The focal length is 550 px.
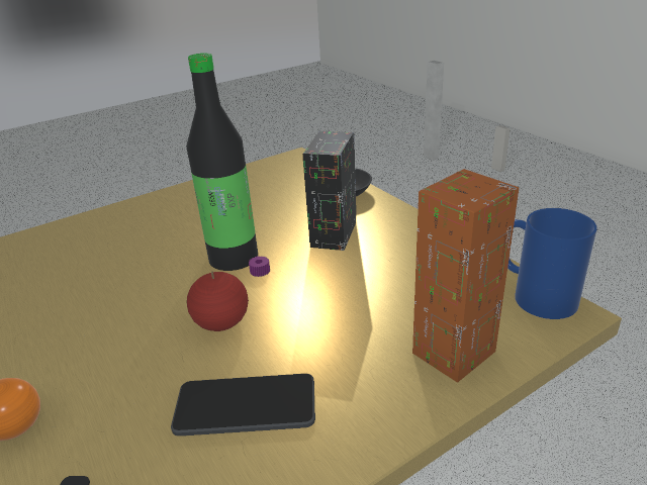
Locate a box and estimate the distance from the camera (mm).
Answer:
(461, 270), 533 mm

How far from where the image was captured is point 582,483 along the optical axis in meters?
1.521

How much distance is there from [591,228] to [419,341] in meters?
0.248

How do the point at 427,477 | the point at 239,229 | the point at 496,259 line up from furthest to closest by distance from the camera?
the point at 427,477, the point at 239,229, the point at 496,259

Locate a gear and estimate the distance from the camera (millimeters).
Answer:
[259, 266], 792 millimeters

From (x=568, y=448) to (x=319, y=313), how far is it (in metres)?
1.262

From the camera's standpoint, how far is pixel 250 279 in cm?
79.6

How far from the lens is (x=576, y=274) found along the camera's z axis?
0.652 m

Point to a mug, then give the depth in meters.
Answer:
[553, 262], 0.645 meters

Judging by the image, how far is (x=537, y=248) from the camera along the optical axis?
65.1cm

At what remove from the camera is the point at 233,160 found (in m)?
0.738

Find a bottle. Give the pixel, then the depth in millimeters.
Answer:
(219, 174), 737 millimeters

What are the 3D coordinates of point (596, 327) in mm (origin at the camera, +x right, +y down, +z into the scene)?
(330, 103, 668)

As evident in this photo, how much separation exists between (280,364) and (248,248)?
223 mm

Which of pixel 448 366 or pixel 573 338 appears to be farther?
pixel 573 338

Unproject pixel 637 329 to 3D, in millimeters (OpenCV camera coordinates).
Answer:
(1155, 322, 2032)

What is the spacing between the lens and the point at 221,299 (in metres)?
0.661

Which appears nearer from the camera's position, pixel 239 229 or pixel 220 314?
pixel 220 314

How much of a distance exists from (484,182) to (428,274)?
10.9 cm

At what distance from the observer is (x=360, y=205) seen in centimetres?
97.0

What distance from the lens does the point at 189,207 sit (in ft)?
3.281
